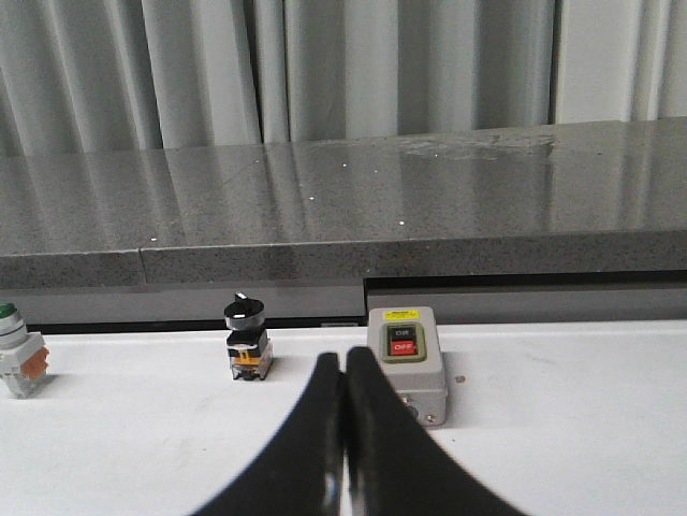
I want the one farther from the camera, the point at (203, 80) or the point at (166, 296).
the point at (203, 80)

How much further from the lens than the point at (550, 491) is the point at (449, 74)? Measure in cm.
approx. 77.7 cm

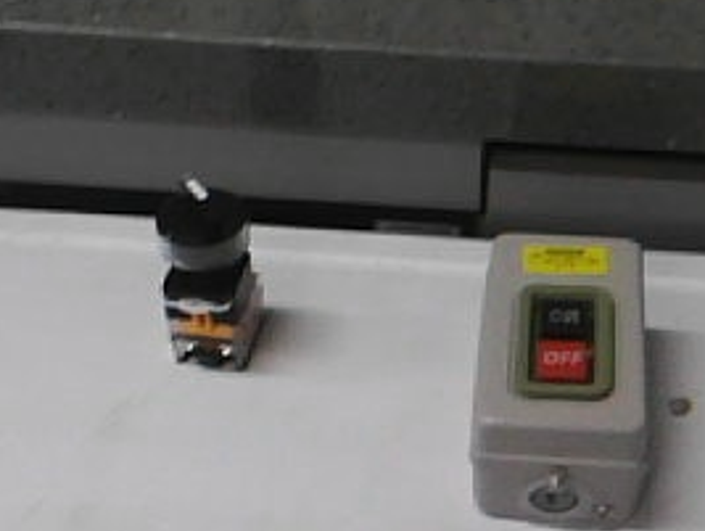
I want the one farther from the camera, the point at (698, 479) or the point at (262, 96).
the point at (262, 96)

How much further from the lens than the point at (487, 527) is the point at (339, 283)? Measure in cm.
approx. 10.2 cm

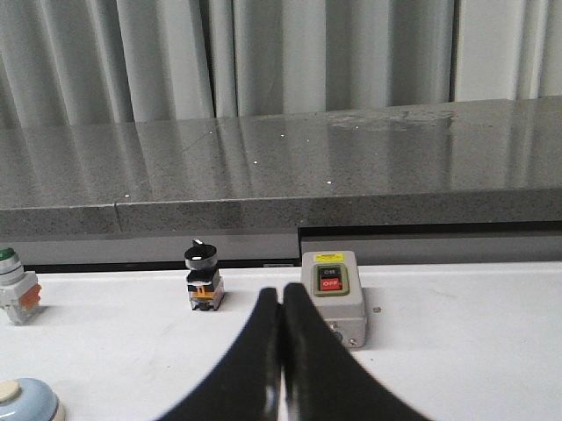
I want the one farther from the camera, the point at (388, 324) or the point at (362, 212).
the point at (362, 212)

